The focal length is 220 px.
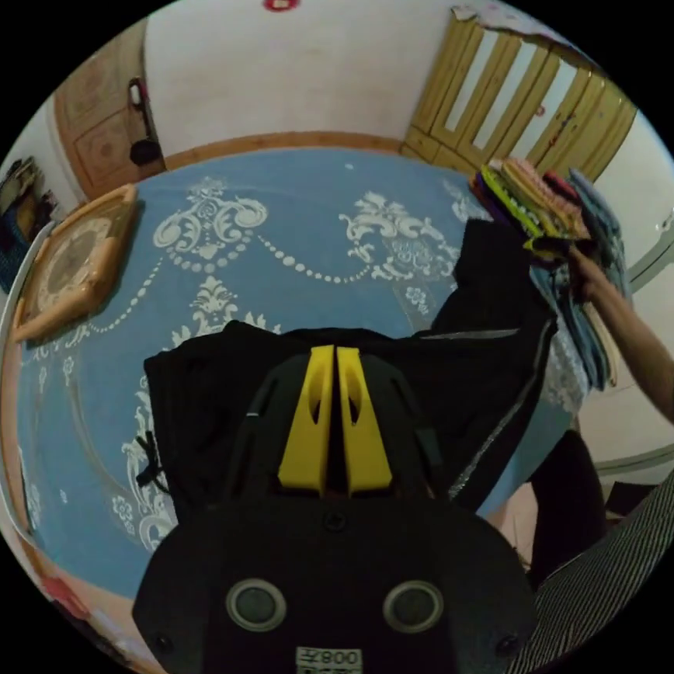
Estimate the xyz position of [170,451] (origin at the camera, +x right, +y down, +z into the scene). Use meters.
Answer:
(-0.179, 0.118, 0.170)

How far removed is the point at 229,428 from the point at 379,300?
0.258 meters

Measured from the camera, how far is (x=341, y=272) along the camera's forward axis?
0.327 meters

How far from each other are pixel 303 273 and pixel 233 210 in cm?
20.8

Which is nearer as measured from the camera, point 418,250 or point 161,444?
point 161,444

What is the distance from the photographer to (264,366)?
21.4 centimetres

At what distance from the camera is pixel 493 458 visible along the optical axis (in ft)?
0.771

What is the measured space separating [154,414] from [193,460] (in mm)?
76

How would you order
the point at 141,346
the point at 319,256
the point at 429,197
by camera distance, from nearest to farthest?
the point at 141,346 < the point at 319,256 < the point at 429,197

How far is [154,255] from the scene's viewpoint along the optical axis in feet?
0.932

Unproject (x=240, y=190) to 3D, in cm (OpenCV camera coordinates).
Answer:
(-19.7, -30.7, 37.1)

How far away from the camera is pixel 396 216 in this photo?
0.415 metres

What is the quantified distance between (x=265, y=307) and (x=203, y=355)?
106 millimetres

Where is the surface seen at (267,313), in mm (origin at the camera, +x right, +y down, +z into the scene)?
(-91, -32, 279)

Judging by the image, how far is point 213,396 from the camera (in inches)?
7.56

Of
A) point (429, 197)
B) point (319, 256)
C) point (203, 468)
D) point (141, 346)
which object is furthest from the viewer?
point (429, 197)

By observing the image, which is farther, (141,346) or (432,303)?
(432,303)

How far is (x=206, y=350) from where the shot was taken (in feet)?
0.684

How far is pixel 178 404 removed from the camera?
0.185m

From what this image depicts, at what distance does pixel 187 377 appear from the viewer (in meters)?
0.196

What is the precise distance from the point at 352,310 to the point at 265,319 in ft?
0.387

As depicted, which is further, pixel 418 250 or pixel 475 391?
pixel 418 250

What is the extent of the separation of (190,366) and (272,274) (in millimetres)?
172
